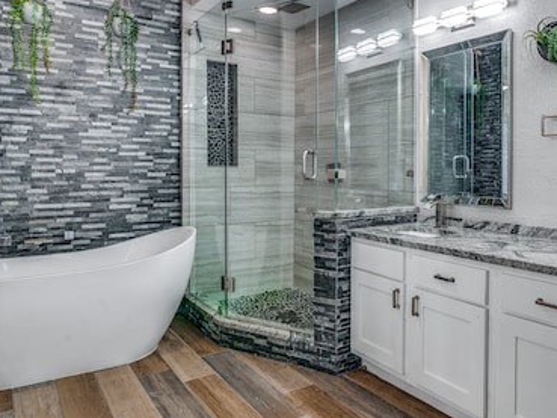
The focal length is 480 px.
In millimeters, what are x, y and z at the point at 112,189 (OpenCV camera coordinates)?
(-1219, -161, 3773)

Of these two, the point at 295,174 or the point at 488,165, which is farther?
the point at 295,174

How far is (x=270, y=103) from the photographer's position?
11.9 ft

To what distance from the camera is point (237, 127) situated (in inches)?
144

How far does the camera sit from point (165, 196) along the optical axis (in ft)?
13.1

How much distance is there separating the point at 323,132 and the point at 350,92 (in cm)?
31

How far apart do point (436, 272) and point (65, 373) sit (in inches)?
85.0

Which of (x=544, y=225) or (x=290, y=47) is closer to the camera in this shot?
(x=544, y=225)

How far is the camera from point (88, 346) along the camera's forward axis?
2.95 meters

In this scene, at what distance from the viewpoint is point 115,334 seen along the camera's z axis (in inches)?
118

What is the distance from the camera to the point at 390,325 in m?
2.54

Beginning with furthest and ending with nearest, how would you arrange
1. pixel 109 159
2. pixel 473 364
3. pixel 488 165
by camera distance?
pixel 109 159
pixel 488 165
pixel 473 364

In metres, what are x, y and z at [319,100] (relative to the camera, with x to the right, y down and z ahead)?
(0.28, -0.73, 3.12)

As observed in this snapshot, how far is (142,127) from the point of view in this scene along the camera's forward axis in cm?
385

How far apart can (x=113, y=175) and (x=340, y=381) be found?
225cm

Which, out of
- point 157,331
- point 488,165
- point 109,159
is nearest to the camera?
point 488,165

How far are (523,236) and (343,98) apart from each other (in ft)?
4.46

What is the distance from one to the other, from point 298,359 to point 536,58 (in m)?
2.20

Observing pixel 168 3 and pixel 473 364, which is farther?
pixel 168 3

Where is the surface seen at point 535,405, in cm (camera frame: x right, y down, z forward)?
(101, 77, 181)

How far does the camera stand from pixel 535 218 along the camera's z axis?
2.43m

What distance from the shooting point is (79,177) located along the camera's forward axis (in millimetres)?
3657

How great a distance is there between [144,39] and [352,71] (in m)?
1.79
